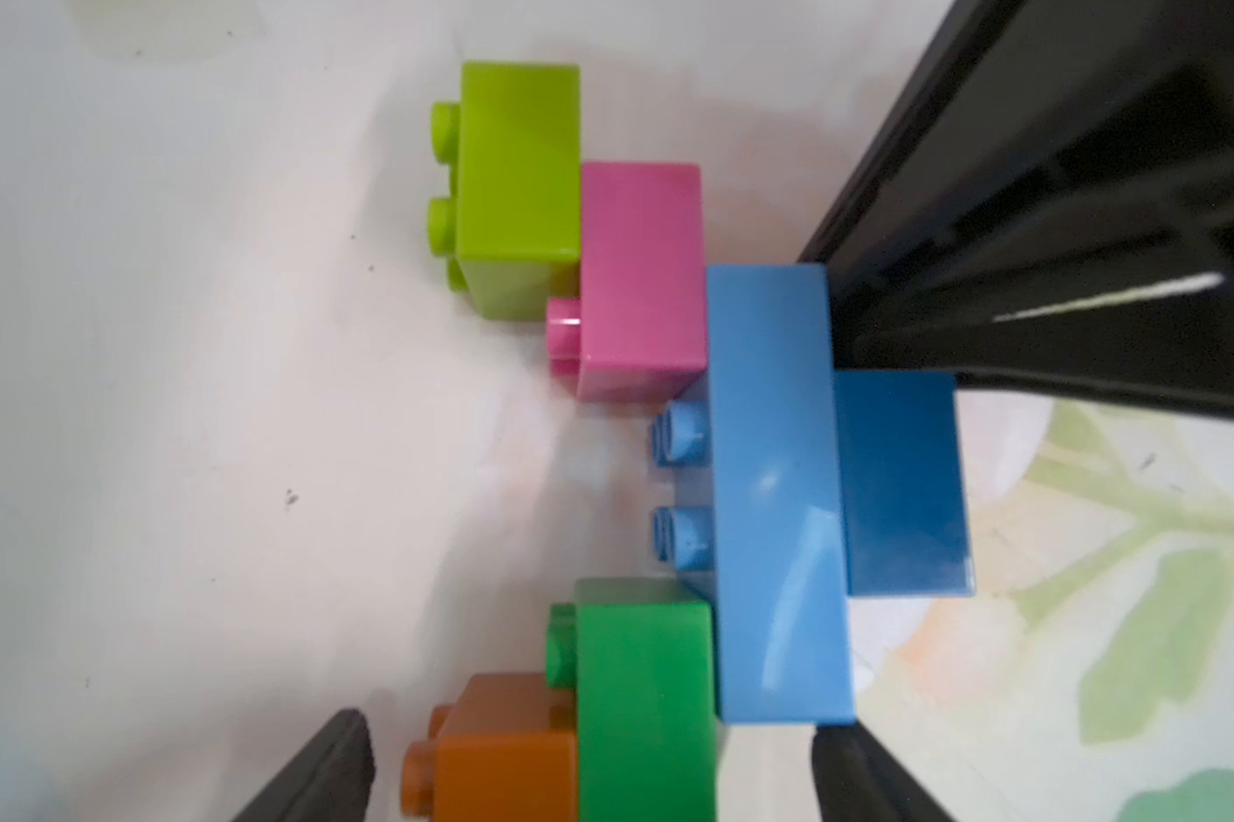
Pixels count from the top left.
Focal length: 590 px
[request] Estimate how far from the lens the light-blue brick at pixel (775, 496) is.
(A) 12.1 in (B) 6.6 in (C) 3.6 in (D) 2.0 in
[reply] (C) 3.6 in
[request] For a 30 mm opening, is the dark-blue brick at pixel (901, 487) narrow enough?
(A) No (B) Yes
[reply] (B) Yes
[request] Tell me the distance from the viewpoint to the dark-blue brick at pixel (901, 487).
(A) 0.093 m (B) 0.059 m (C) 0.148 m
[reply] (A) 0.093 m
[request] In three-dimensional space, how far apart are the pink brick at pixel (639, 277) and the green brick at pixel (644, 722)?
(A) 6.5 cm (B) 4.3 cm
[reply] (A) 6.5 cm
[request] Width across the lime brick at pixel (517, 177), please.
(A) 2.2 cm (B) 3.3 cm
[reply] (A) 2.2 cm
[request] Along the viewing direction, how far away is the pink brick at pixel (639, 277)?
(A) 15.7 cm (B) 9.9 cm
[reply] (B) 9.9 cm
